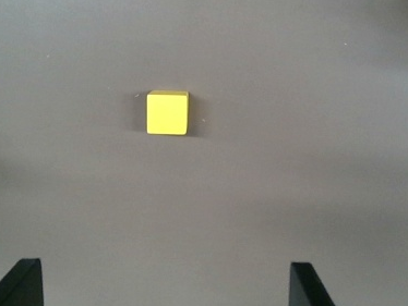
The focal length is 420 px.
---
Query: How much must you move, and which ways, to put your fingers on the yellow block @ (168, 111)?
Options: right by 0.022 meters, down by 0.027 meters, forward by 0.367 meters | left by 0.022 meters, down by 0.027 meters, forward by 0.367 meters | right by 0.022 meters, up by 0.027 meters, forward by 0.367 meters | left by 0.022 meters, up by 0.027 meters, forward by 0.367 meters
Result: left by 0.022 meters, up by 0.027 meters, forward by 0.367 meters
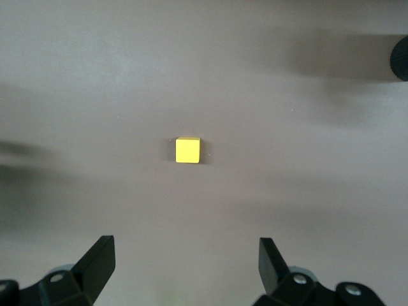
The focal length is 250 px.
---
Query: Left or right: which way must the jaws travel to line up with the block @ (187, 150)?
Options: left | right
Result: left
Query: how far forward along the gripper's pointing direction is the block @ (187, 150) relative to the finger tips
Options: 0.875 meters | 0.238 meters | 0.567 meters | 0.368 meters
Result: 0.368 meters
